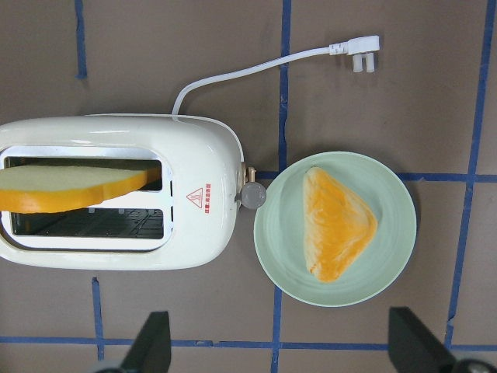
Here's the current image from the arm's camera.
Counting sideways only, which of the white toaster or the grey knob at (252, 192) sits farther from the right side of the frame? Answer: The white toaster
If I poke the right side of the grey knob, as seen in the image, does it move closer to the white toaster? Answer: Yes
